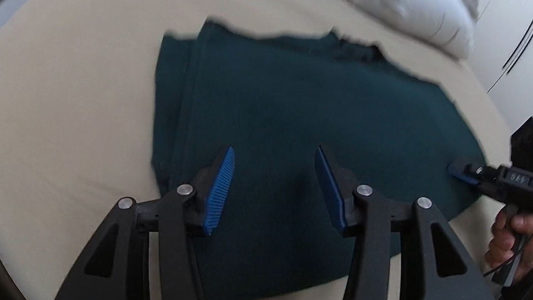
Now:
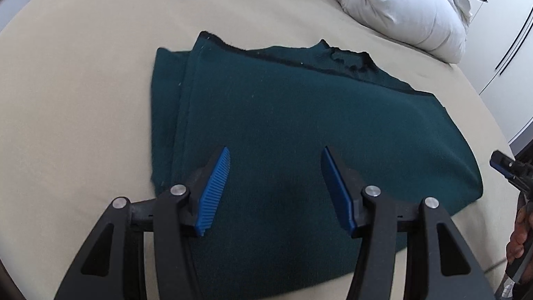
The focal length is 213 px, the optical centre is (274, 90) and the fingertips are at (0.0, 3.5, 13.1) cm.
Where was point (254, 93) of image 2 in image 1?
[261, 82]
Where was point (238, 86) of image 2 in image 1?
[244, 74]
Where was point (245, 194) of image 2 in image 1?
[249, 186]
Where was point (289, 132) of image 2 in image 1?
[297, 121]
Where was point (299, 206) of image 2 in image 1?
[305, 200]
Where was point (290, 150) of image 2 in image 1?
[297, 140]
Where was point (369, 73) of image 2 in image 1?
[380, 64]
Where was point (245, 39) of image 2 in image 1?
[253, 28]
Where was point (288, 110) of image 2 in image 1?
[296, 98]
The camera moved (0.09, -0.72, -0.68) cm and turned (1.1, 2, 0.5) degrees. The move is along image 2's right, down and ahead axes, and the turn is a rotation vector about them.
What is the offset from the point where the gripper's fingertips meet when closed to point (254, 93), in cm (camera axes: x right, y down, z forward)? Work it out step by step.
In image 1: (261, 82)
Lens distortion: small
Corrected for the turn = (261, 82) rotated by (-1.1, -2, -0.5) degrees = (253, 86)
Parallax in y = 86 − 93 = -7 px, too small to triangulate
Estimated depth ≈ 20.3 cm
Right of the camera = (x − centre x) × depth ÷ focal length = (254 − 274) × 20.3 ÷ 213 = -1.9 cm
Down from the camera = (y − centre y) × depth ÷ focal length = (93 − 90) × 20.3 ÷ 213 = 0.3 cm
Offset = (right, down, depth) − fingertips = (-1.9, 0.3, 20.3) − (0.0, 3.5, 13.1) = (-1.9, -3.2, 7.2) cm
Between the fingers? no
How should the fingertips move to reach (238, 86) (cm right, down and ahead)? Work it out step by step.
In image 1: (244, 74)
Lens distortion: small
Corrected for the turn = (244, 74) rotated by (-1.1, -2, -0.5) degrees = (236, 78)
Parallax in y = 78 − 86 = -8 px, too small to triangulate
Estimated depth ≈ 20.2 cm
Right of the camera = (x − centre x) × depth ÷ focal length = (238 − 274) × 20.2 ÷ 213 = -3.4 cm
Down from the camera = (y − centre y) × depth ÷ focal length = (86 − 90) × 20.2 ÷ 213 = -0.4 cm
Offset = (right, down, depth) − fingertips = (-3.4, -0.4, 20.2) − (0.0, 3.5, 13.1) = (-3.4, -3.9, 7.1) cm
Between the fingers? no
